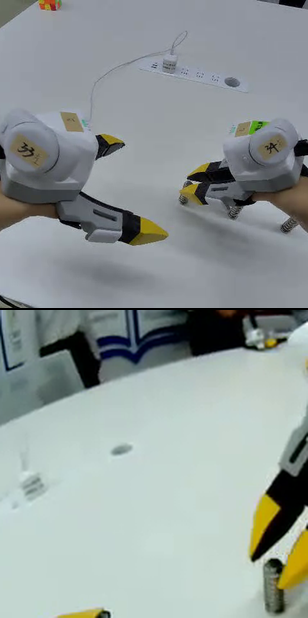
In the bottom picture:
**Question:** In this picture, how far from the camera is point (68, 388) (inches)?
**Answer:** 45 inches

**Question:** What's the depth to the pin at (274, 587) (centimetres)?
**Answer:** 19 centimetres

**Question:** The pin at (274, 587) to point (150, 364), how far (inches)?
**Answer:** 94 inches

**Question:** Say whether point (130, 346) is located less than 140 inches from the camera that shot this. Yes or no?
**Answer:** Yes

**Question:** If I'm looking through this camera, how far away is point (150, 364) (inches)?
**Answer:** 94 inches

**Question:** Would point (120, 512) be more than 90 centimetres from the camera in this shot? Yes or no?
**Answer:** No

